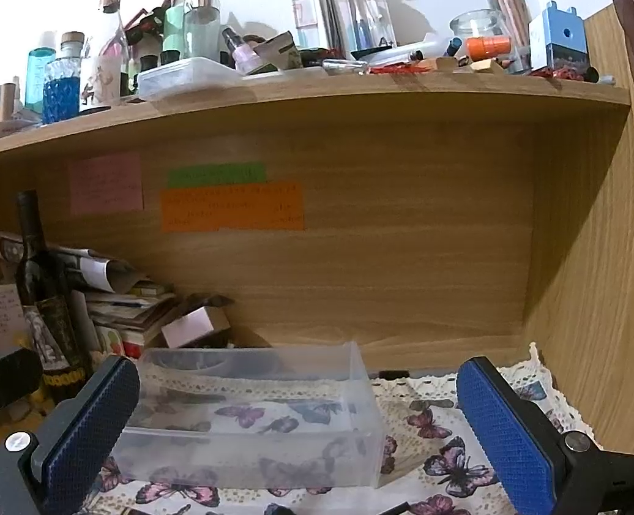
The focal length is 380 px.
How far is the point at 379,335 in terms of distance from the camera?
0.522 metres

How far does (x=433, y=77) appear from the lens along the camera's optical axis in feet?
0.781

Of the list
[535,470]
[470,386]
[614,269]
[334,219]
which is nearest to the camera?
[535,470]

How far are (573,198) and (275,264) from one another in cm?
38.7

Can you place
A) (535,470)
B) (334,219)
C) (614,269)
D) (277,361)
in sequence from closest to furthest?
(535,470) → (614,269) → (277,361) → (334,219)

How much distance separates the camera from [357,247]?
49.6cm

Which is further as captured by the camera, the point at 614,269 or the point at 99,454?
the point at 614,269

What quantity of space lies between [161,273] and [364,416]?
0.361 m

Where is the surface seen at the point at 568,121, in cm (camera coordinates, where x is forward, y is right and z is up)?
(33.1, 28.0, 14.9)

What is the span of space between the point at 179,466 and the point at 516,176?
514 millimetres

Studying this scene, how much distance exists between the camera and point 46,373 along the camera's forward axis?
1.206 ft

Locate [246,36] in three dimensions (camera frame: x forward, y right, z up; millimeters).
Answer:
(383, -79, 259)

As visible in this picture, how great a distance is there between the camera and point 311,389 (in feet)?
1.504

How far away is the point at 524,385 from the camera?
1.332 feet

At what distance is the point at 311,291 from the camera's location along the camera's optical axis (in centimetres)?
51.7

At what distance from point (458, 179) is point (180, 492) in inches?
18.77

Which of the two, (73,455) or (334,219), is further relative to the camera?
(334,219)

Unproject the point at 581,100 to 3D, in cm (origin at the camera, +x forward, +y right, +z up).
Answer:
(23.1, 21.5, 12.6)

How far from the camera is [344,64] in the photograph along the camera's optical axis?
258mm

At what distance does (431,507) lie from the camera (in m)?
0.269

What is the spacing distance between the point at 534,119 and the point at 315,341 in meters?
0.416

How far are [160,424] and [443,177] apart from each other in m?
0.464
